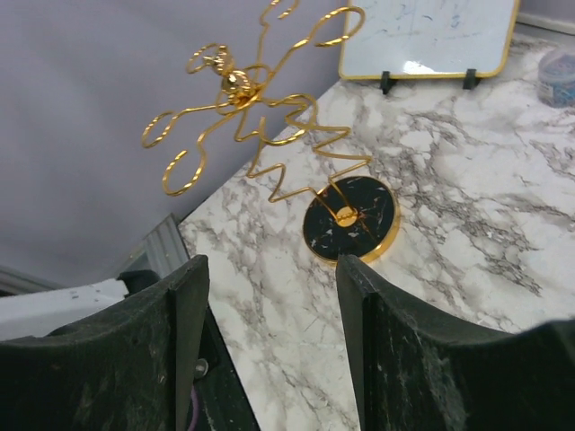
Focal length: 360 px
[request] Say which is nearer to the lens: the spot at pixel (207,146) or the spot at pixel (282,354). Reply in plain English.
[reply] Looking at the spot at pixel (207,146) and the spot at pixel (282,354), what sits nearer the lens is the spot at pixel (282,354).
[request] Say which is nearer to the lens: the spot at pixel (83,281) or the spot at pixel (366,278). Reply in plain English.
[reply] Looking at the spot at pixel (83,281) and the spot at pixel (366,278), what sits nearer the lens is the spot at pixel (366,278).
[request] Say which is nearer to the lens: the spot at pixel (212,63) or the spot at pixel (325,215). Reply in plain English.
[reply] Looking at the spot at pixel (212,63) and the spot at pixel (325,215), what sits nearer the lens is the spot at pixel (212,63).
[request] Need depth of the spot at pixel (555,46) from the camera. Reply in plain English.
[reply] Along the camera's viewing axis, the spot at pixel (555,46) is 0.538 meters out.
